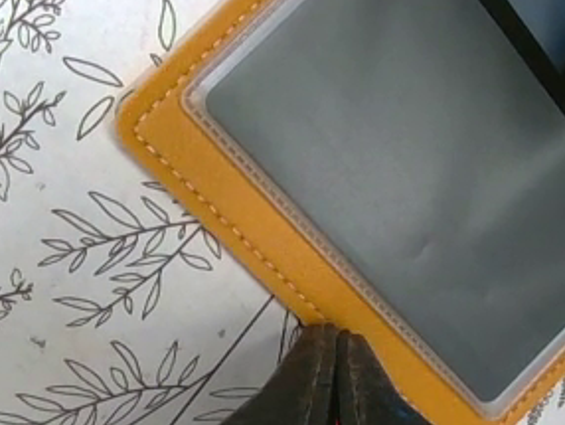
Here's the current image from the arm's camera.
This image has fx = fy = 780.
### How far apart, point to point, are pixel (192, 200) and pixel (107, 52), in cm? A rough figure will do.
I'd say 3cm.

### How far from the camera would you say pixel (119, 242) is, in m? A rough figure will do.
Maybe 0.14m.

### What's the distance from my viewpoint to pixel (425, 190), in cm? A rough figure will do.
Approximately 15cm.

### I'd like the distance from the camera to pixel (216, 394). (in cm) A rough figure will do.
I'd say 15cm.

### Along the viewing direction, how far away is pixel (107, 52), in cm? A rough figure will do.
Approximately 13cm.

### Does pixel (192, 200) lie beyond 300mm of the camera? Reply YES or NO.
NO.

